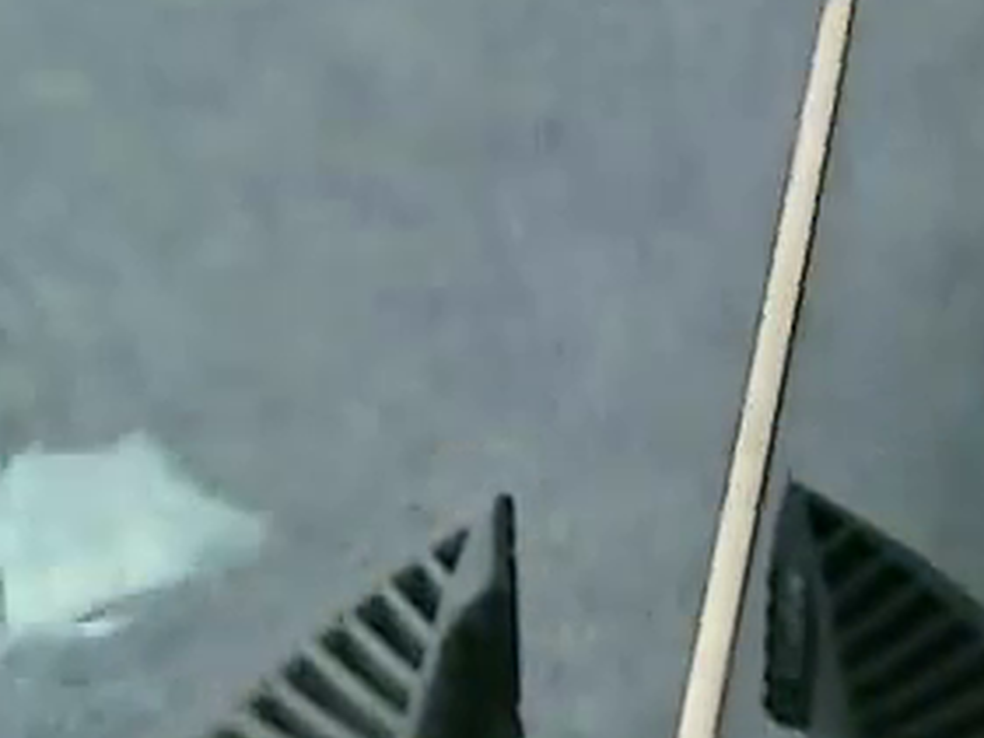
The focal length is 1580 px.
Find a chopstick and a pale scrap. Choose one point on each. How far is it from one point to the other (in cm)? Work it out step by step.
Chopstick: at (747, 463), depth ≈ 27.1 cm
Pale scrap: at (96, 536), depth ≈ 28.8 cm
Gap in the image plane ≈ 11.8 cm
Depth gap = 28.8 − 27.1 = 1.7 cm
Total distance = √(gap in the image plane² + depth gap²) = √(11.8² + 1.7²) = 11.9 cm
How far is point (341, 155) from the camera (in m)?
0.314
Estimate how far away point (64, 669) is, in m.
0.278
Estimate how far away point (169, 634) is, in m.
0.278
